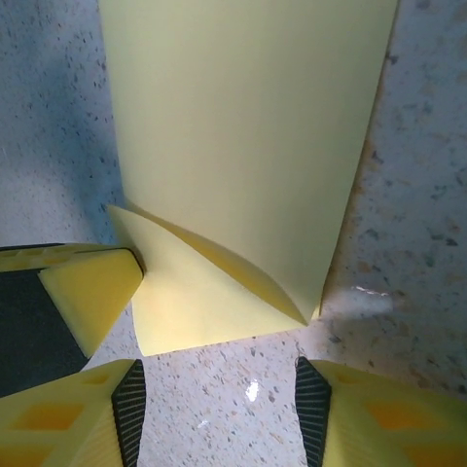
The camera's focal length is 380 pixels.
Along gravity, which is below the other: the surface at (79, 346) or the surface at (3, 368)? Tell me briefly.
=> The surface at (79, 346) is lower.
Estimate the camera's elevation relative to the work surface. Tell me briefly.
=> It's 2.6 inches up.
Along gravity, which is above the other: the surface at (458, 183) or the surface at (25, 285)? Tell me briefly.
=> The surface at (25, 285) is higher.
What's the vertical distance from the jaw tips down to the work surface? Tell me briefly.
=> The drop is 1.0 inches.
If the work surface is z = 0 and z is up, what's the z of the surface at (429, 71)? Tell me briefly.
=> It's 0.0 inches up.
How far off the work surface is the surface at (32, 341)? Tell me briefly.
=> It's 2.1 inches up.
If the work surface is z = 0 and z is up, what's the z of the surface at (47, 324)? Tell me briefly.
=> It's 1.9 inches up.
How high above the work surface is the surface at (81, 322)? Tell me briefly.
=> It's 1.5 inches up.
